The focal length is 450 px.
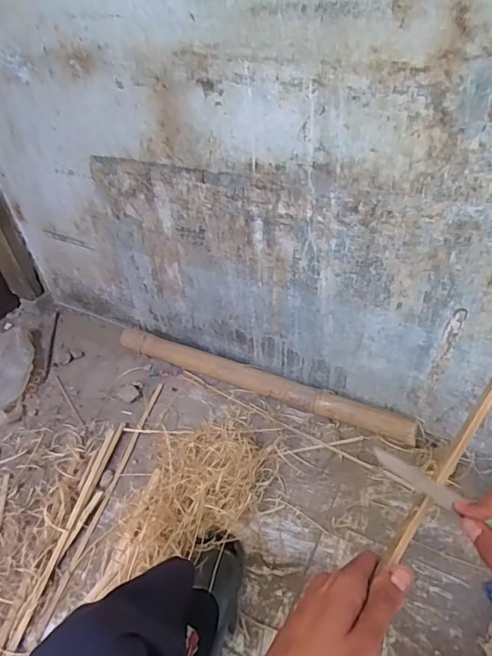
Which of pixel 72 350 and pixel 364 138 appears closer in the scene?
pixel 364 138

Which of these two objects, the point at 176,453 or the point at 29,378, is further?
the point at 29,378

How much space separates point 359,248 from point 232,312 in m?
0.428

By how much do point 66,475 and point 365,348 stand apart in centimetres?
78.3

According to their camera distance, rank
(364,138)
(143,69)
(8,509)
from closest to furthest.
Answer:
(364,138), (143,69), (8,509)

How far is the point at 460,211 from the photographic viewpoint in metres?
0.742

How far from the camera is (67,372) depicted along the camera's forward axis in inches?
54.94

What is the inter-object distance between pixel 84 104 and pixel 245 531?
99.2 centimetres

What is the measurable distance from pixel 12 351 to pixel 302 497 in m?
0.983

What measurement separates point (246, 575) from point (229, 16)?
1.016 metres

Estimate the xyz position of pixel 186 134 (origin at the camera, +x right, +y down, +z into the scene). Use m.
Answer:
(-0.118, -0.383, 0.896)

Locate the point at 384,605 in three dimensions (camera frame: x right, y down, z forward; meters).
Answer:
(0.105, 0.209, 0.341)

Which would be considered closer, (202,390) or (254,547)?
(254,547)

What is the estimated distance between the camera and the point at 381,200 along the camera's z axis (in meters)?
0.795

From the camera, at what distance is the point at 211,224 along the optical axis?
3.355ft

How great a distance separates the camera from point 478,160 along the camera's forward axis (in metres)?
0.681

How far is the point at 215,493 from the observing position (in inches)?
37.32

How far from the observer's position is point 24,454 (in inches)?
46.40

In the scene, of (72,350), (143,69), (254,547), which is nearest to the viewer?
(143,69)

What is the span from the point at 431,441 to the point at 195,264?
726mm

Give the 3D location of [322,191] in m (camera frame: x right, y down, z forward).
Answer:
(0.141, -0.252, 0.839)

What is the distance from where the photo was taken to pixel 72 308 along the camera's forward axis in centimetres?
160.1

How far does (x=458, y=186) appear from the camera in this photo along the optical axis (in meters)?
0.718
